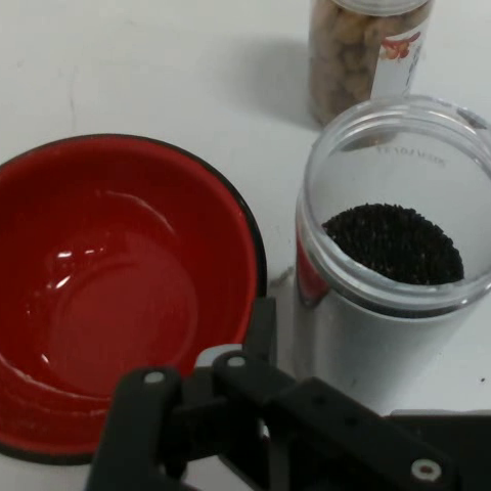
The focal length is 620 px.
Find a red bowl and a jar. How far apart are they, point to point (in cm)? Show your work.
Red bowl: pixel (124, 251), depth ~ 33.8 cm
Jar: pixel (365, 41), depth ~ 31.3 cm
Gap across the image ~ 16.7 cm
Depth gap = 33.8 - 31.3 = 2.5 cm
Distance = sqrt(gap across the image**2 + depth gap**2) = sqrt(16.7**2 + 2.5**2) = 16.9 cm
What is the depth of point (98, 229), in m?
0.34
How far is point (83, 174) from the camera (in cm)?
31.5
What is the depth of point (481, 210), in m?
0.19
